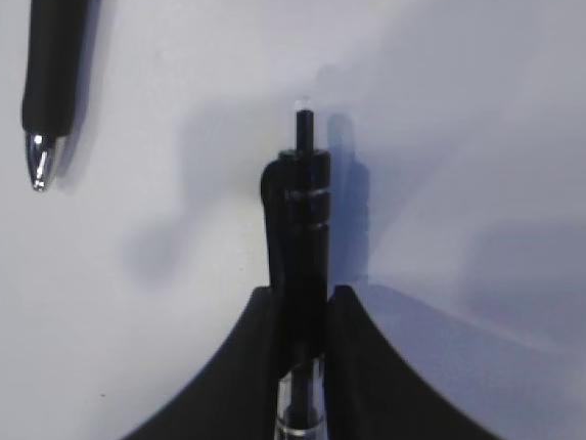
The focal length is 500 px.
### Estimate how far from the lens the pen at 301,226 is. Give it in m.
0.105 m

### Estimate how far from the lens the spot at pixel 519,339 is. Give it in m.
0.130 m

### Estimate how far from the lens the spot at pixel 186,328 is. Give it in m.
0.147 m

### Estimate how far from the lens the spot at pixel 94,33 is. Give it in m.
0.123 m

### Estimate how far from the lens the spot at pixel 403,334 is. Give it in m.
0.135 m

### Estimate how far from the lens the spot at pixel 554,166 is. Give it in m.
0.114 m

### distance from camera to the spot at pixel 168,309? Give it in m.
0.146 m

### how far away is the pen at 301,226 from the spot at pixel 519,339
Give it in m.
0.068 m

